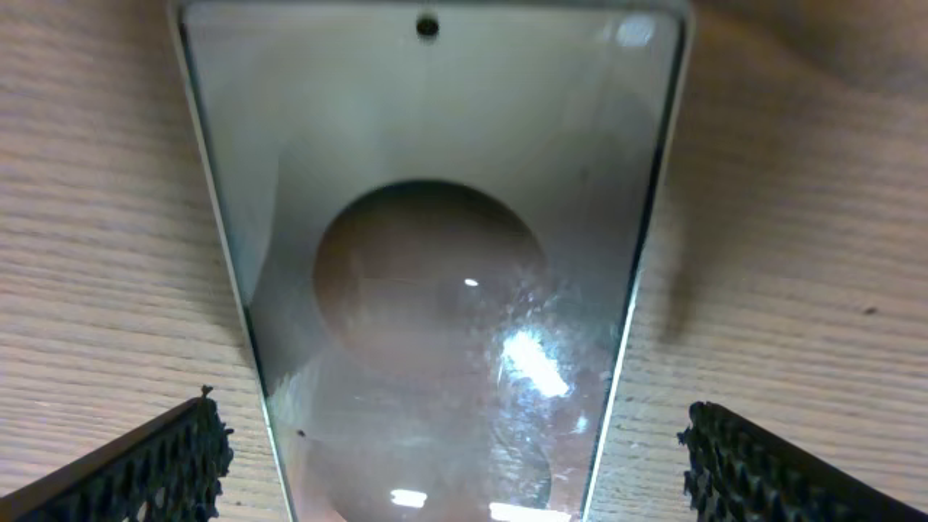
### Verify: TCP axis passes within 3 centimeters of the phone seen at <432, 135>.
No.

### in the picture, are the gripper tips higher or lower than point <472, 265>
The gripper tips are lower in the picture.

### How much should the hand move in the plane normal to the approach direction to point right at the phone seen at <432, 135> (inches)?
Move 0.2 inches left and 2.2 inches up.

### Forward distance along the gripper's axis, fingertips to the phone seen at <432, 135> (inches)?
It's 0.3 inches.

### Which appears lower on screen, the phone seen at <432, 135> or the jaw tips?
In the picture, the jaw tips appear lower than the phone seen at <432, 135>.

